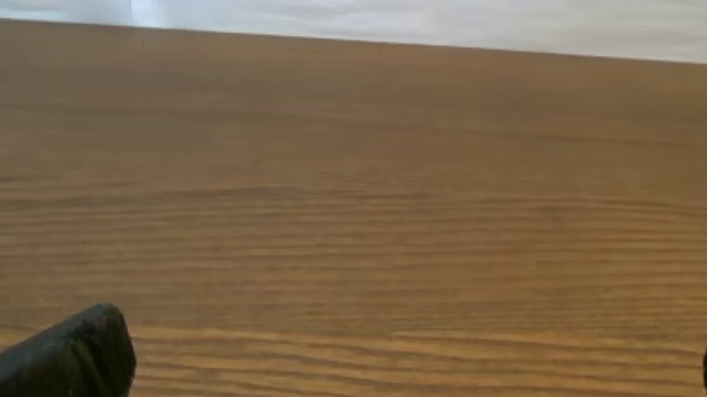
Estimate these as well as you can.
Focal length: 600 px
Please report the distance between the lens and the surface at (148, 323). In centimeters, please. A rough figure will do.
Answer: 32 cm
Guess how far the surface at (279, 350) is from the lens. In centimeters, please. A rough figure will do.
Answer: 31 cm
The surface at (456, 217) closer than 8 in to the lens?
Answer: No
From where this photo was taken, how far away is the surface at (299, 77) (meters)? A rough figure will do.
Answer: 0.55 m
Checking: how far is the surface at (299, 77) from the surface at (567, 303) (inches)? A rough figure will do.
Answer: 13 in
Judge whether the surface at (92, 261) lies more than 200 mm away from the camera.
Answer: Yes
